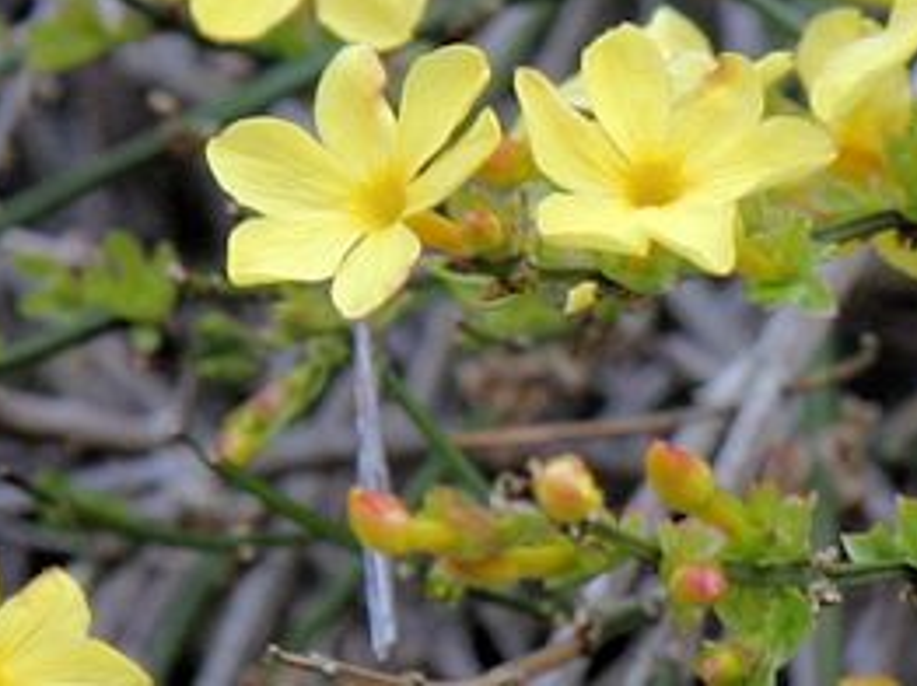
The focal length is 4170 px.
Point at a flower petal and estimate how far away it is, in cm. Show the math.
Position in the image: (278, 169)
Opposite edges: (208, 145), (348, 194)
Size in pixels = sqrt((348 - 208)**2 + (194 - 145)**2) = 148 px
True size ~ 1.0 cm
Depth = focal length * true size / size in pixels = 4170 * 1.0 / 148 = 28.2 cm
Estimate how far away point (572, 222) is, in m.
0.277
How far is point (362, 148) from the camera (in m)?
0.288
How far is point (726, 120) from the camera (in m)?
0.287
